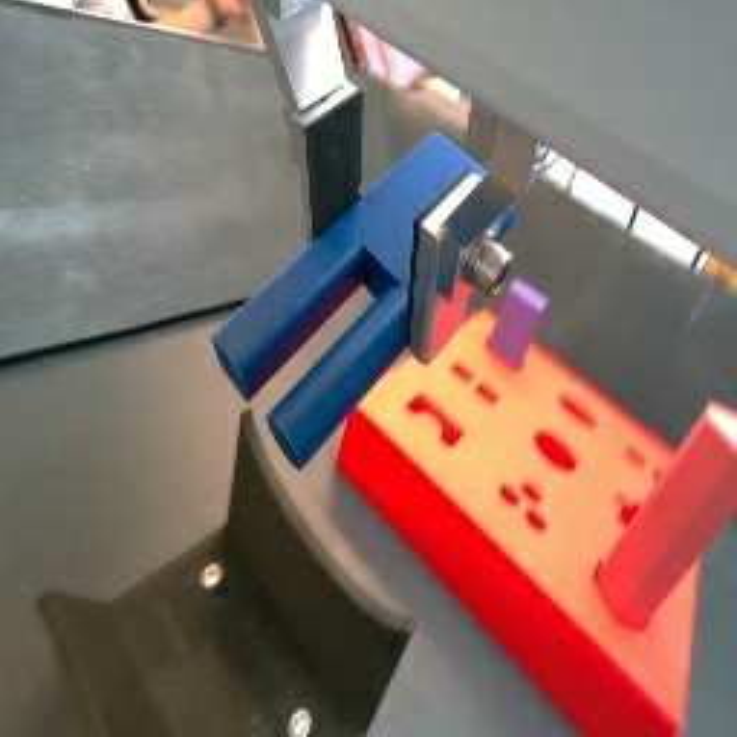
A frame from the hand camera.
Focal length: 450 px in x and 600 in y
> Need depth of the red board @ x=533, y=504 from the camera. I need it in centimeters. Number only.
30.6
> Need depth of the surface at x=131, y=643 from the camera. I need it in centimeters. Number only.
21.5
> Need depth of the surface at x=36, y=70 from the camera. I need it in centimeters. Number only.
33.9
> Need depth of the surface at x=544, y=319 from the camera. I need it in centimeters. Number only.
55.6
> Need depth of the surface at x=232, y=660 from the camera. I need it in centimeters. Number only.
22.5
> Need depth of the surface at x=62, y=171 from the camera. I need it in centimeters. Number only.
34.1
